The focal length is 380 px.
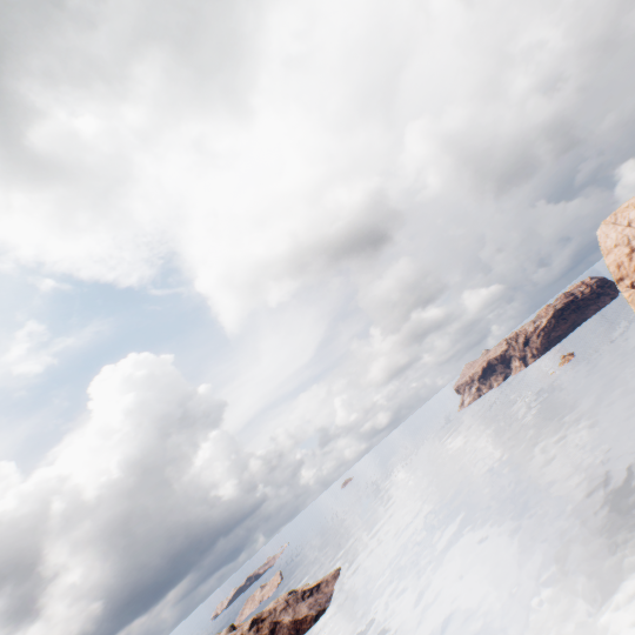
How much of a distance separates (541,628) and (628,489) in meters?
21.7

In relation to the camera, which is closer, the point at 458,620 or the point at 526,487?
the point at 458,620

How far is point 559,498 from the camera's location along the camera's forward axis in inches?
2423

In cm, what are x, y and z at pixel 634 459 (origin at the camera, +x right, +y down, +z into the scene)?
(4652, 2044, 5464)

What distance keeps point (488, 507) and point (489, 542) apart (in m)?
13.4

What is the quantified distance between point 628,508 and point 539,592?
1529cm

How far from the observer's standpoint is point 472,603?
56.0 meters

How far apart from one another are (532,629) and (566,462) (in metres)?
35.1

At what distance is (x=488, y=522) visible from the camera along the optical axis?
7317 cm

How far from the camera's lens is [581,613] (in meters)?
40.2

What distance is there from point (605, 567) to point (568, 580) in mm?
4772

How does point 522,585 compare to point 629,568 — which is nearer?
point 629,568

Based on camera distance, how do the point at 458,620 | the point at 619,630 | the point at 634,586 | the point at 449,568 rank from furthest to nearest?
1. the point at 449,568
2. the point at 458,620
3. the point at 634,586
4. the point at 619,630

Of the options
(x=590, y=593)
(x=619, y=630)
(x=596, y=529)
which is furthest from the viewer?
(x=596, y=529)

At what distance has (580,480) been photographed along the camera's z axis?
61.0 metres

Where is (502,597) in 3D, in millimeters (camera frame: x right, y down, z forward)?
(25006, 37202, 51882)

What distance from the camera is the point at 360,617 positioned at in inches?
3201

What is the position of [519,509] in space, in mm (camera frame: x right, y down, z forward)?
(36378, 34032, 68286)

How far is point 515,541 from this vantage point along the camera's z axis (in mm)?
60641

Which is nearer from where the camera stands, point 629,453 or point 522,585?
point 522,585

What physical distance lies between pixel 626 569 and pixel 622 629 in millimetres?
7078

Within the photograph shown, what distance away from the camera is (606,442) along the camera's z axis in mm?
64618

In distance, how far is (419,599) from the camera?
6896 cm
